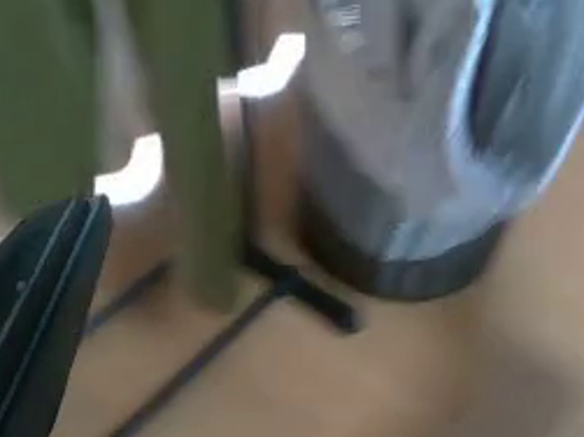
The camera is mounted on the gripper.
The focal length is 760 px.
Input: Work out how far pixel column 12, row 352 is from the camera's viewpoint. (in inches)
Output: 4.6 in.
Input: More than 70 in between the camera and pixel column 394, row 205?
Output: No.
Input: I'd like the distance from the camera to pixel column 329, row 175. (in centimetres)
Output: Roughly 90.2 cm from the viewpoint.
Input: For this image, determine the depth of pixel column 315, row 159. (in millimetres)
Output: 938 mm or so.
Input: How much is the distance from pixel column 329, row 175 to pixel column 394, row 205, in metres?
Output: Somewhere around 0.102 m.
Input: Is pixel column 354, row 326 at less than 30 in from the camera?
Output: No.
